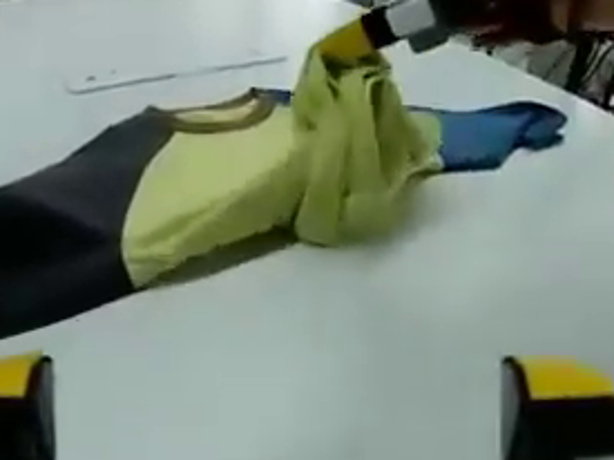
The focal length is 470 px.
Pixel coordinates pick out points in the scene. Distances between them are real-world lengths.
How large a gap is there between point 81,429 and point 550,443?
185 mm

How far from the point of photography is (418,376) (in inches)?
9.31

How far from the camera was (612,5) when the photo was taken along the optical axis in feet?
0.736

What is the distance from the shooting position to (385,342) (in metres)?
0.253

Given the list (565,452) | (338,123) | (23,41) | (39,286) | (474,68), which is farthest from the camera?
(474,68)

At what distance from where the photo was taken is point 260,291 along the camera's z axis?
10.64 inches

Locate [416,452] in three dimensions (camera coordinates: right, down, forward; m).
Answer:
(0.052, 0.105, 0.200)

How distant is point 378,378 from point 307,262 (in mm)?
92

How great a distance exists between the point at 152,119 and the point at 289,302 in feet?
0.758

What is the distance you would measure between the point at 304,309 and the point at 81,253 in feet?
0.435

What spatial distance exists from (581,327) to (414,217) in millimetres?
152

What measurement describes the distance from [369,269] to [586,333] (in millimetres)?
158

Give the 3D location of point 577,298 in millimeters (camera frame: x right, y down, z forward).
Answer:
(195, 55, 299)

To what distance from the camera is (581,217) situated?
0.390 m

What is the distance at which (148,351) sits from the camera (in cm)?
22.3

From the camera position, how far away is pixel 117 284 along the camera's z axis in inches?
9.79

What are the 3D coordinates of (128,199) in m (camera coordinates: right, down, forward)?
(-0.123, -0.019, 0.310)

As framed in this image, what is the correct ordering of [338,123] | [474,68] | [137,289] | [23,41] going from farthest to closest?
1. [474,68]
2. [23,41]
3. [338,123]
4. [137,289]

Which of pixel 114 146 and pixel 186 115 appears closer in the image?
pixel 114 146

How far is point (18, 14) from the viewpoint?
0.686 m

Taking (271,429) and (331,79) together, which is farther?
(331,79)

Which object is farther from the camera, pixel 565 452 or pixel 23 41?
pixel 23 41

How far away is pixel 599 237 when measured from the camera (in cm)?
36.5
